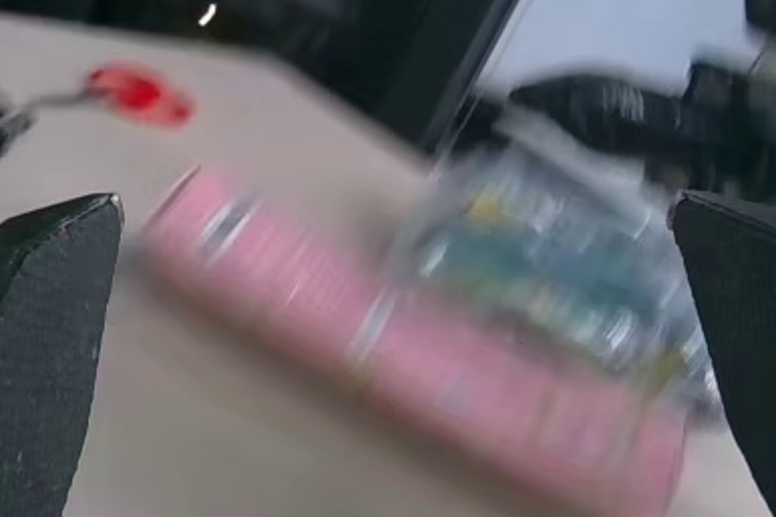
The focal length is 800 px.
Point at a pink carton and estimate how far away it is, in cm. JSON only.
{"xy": [555, 427], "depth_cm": 37.6}
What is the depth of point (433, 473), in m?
0.358
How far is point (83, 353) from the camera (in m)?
0.086
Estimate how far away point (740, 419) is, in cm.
8.4
